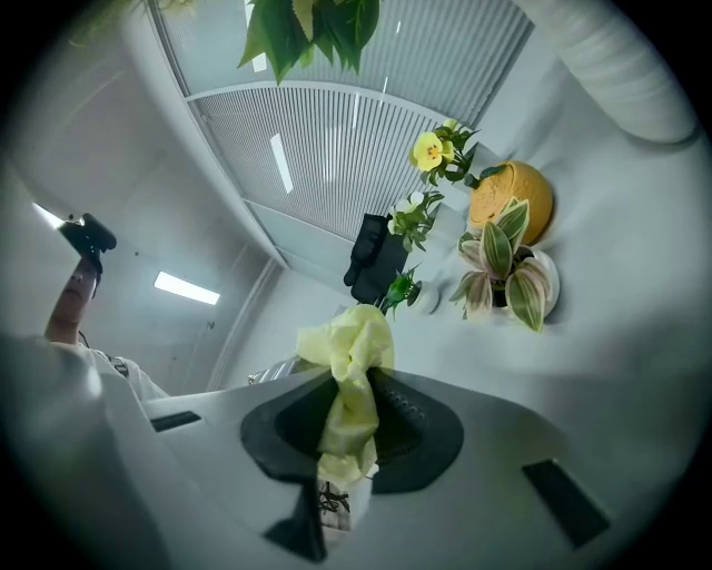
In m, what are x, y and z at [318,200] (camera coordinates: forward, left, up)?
(1.160, 0.262, 0.620)

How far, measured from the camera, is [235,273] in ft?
9.25

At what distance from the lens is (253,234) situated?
8.310 ft

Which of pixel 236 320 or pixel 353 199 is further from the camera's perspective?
pixel 236 320

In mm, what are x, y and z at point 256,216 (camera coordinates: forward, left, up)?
(1881, 1242, 863)

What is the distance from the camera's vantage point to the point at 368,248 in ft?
3.47

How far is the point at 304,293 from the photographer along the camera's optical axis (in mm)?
3724

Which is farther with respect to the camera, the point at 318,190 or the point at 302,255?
the point at 302,255

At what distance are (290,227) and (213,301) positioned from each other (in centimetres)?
194.8

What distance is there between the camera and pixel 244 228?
2468 millimetres

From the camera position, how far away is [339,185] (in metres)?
0.94

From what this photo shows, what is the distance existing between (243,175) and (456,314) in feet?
5.93

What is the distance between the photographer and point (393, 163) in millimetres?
669

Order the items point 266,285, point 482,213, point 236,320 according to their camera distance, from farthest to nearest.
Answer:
point 266,285
point 236,320
point 482,213

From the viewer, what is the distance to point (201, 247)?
1.95 m

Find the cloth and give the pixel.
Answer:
(349, 379)

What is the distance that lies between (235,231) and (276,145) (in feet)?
7.39

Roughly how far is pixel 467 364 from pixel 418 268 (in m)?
0.37
